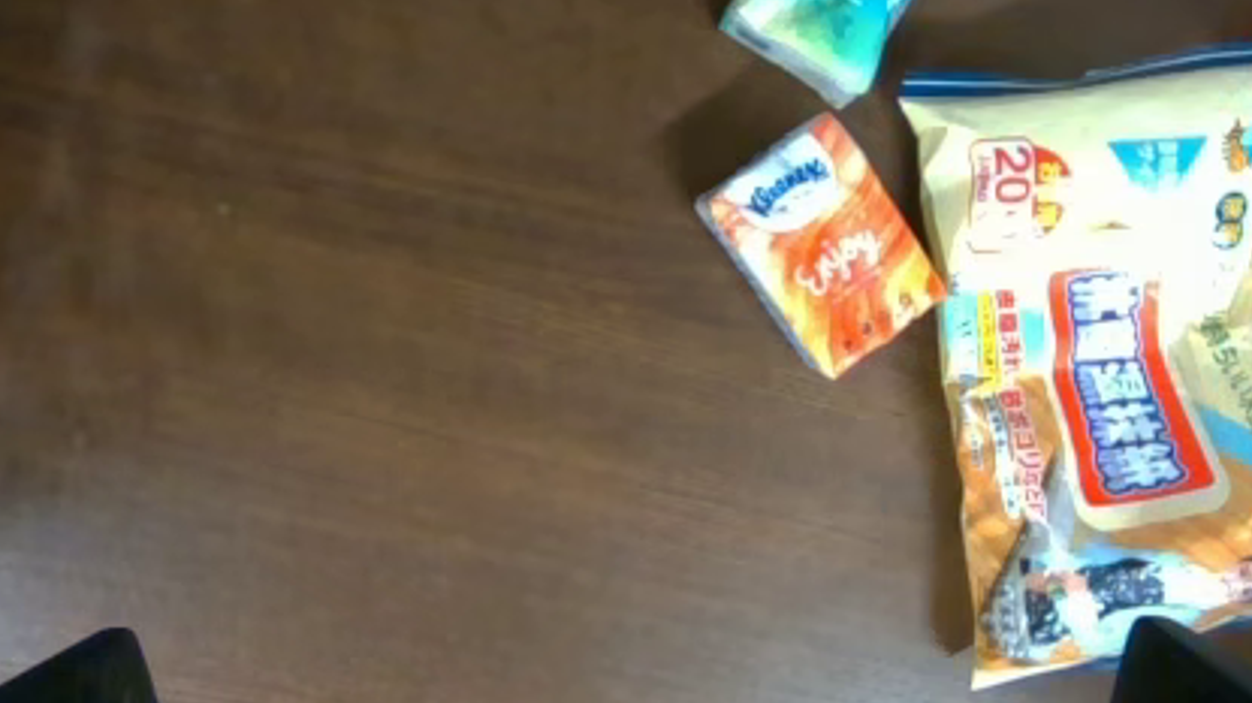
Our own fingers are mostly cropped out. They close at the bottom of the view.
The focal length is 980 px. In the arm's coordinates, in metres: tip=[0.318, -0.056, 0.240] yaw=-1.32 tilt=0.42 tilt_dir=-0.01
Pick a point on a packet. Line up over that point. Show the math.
Packet: pixel (1099, 179)
Where the gripper would land: (555, 394)
Gap right in the image ≈ 0.180 m
Gap up in the image ≈ 0.077 m
Image right, in the arm's axes = (cos(yaw), sin(yaw)) = (cos(-1.32), sin(-1.32)) = (0.248, -0.969)
Image up, in the arm's axes = (-sin(yaw), cos(yaw)) = (0.969, 0.248)
Move = gap right × image right + gap up × image up = 0.180 × (0.248, -0.969) + 0.077 × (0.969, 0.248) = (0.119, -0.155) m
Target = tip + move = (0.318, -0.056) + (0.119, -0.155) = (0.437, -0.211) m
Length of the move = √(0.119² + (-0.155)²) = 0.195 m
Already lined up (within 0.02 m)? 0.195 ≥ 0.02, so no
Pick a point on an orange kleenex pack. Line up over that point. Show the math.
Orange kleenex pack: pixel (803, 215)
Where the gripper would land: (555, 394)
Gap right in the image ≈ 0.079 m
Gap up in the image ≈ 0.062 m
Image right, in the arm's axes = (cos(yaw), sin(yaw)) = (cos(-1.32), sin(-1.32)) = (0.248, -0.969)
Image up, in the arm's axes = (-sin(yaw), cos(yaw)) = (0.969, 0.248)
Move = gap right × image right + gap up × image up = 0.079 × (0.248, -0.969) + 0.062 × (0.969, 0.248) = (0.080, -0.061) m
Target = tip + move = (0.318, -0.056) + (0.080, -0.061) = (0.398, -0.117) m
Length of the move = √(0.080² + (-0.061)²) = 0.101 m
Already lined up (within 0.02 m)? 0.101 ≥ 0.02, so no
